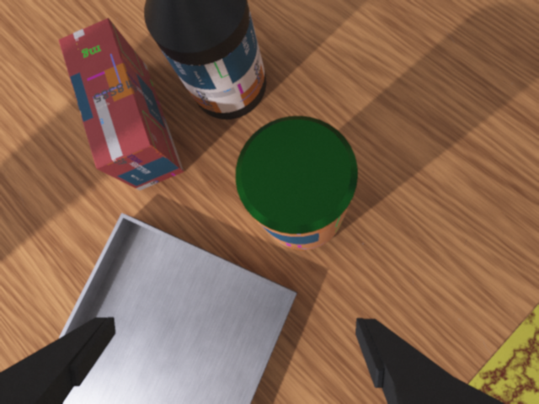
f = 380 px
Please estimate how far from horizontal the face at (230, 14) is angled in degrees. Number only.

54

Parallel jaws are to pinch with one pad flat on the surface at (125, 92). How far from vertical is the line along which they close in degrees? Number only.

0

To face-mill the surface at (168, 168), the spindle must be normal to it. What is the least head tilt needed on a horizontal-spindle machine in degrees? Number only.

0

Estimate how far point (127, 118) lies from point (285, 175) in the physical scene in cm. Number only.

14.3

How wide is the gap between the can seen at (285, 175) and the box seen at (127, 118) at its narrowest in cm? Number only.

7.8

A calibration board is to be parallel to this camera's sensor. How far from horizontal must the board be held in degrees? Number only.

13

